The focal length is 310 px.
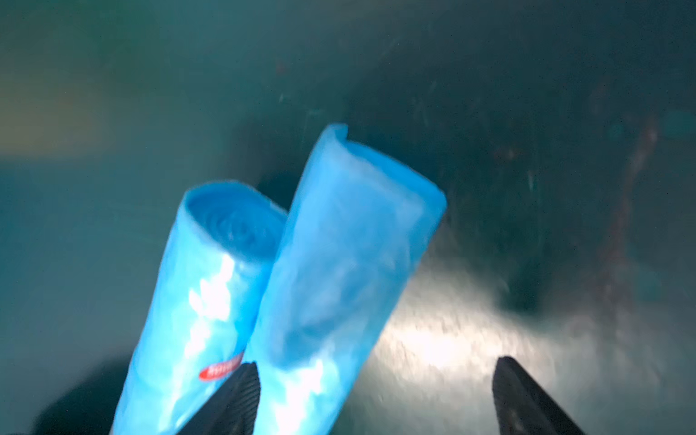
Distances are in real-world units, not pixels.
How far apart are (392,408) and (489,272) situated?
7.4 centimetres

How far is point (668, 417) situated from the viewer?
3.77 inches

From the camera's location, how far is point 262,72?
0.129 metres

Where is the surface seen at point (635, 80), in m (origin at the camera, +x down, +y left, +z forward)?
(-0.037, -0.082, 0.083)

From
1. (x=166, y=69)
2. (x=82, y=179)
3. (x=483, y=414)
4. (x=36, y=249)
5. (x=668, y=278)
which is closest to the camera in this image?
(x=668, y=278)

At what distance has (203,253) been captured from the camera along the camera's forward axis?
0.358 feet

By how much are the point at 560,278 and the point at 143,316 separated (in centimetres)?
22.3

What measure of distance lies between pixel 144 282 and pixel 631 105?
23.8 cm

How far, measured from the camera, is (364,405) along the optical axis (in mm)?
143

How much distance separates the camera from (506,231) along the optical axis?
0.104 meters

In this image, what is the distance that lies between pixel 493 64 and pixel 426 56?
22 mm

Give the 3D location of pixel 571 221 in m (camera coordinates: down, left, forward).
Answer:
(0.001, -0.073, 0.096)

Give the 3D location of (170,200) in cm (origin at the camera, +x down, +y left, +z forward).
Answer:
(-0.9, 9.4, 16.6)

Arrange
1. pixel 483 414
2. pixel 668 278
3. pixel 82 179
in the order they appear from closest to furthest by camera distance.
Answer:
pixel 668 278
pixel 483 414
pixel 82 179

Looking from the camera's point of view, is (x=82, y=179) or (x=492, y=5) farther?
(x=82, y=179)

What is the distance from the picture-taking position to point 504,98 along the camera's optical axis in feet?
0.316

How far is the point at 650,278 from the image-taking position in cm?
9.0

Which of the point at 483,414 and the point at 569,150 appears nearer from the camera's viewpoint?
the point at 569,150

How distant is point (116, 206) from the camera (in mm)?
184

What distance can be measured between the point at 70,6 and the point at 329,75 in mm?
158

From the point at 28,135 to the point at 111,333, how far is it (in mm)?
131

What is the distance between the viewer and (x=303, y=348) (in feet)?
0.324
